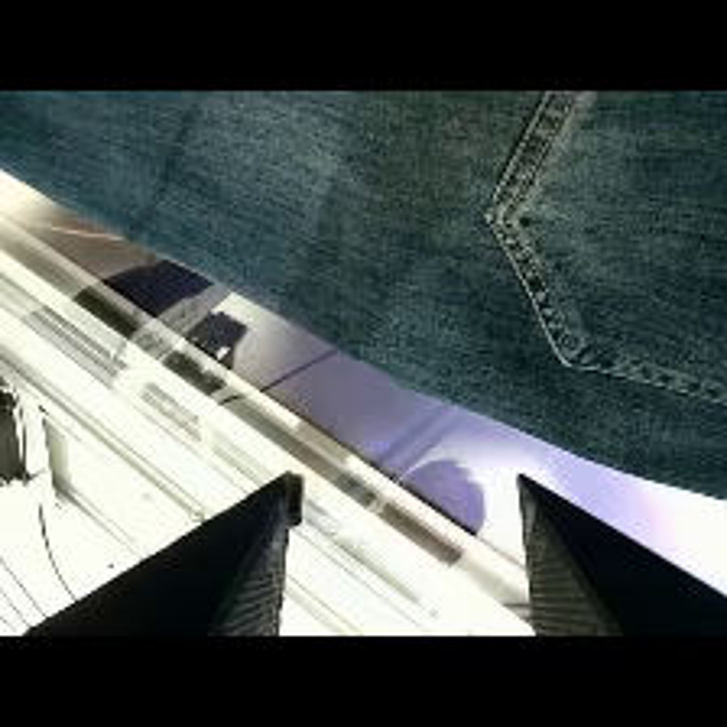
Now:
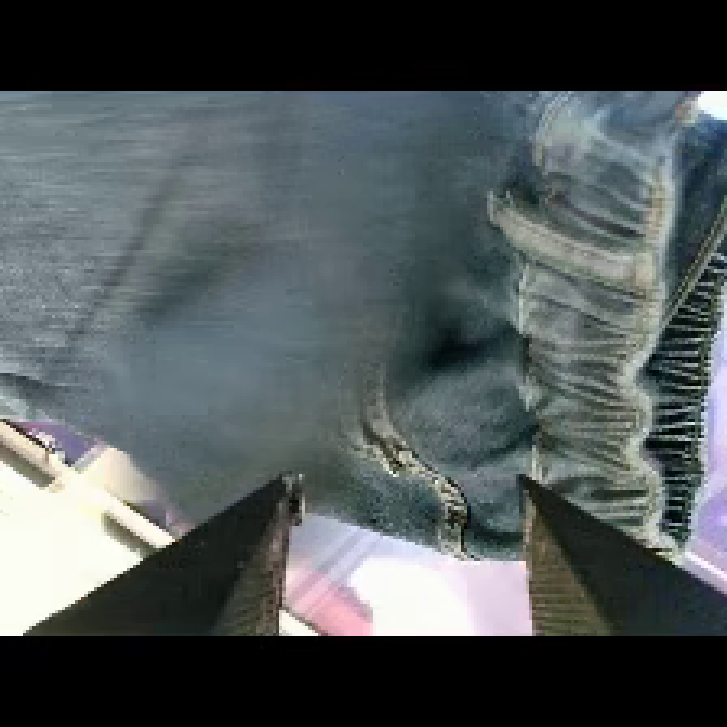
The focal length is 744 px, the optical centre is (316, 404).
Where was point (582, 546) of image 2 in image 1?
on the gripper
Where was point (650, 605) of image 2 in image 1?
on the gripper
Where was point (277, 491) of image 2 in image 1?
on the gripper
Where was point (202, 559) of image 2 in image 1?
on the gripper
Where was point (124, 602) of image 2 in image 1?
on the gripper
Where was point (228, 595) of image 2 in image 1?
on the gripper
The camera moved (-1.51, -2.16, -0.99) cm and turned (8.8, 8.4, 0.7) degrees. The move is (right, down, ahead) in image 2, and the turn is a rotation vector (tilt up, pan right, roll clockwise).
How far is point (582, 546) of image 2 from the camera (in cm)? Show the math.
Match in image 1: it moves with the camera, so can't triangulate
Depth by eye ≈ 12.7 cm
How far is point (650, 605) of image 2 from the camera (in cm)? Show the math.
Match in image 1: it moves with the camera, so can't triangulate
Depth by eye ≈ 10.6 cm
